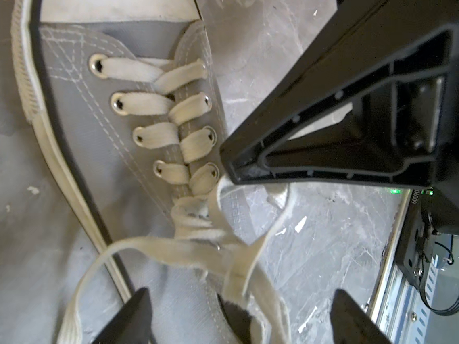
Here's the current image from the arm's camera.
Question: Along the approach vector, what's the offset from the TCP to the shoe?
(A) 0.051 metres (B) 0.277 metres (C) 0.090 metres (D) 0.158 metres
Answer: A

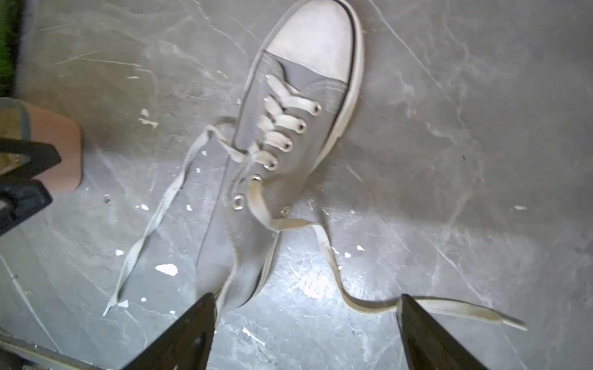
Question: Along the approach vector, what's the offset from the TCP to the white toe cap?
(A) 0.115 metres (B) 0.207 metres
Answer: A

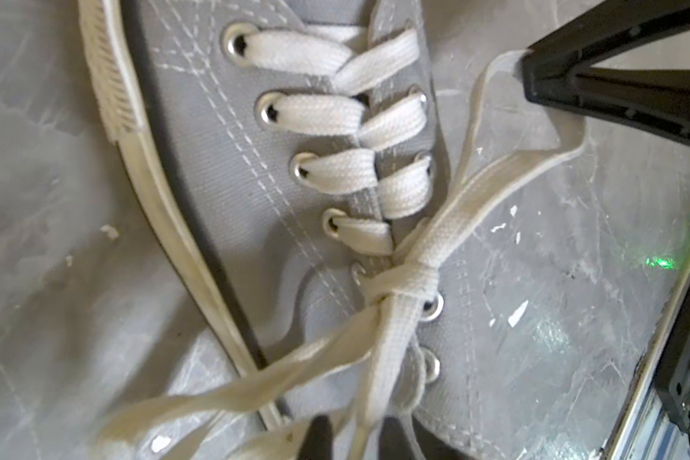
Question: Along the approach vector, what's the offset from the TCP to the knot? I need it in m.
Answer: 0.022 metres

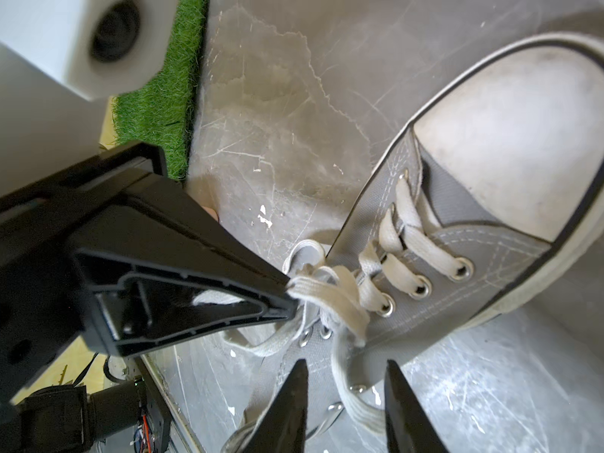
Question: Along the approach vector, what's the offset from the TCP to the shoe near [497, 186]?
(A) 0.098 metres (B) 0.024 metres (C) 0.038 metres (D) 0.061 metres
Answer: B

